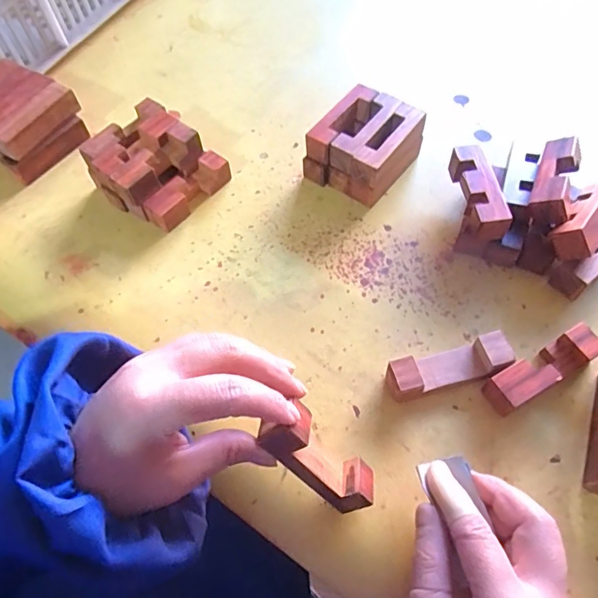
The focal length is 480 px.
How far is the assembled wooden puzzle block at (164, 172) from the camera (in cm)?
39.4
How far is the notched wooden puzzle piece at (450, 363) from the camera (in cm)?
30.7
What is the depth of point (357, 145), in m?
0.37
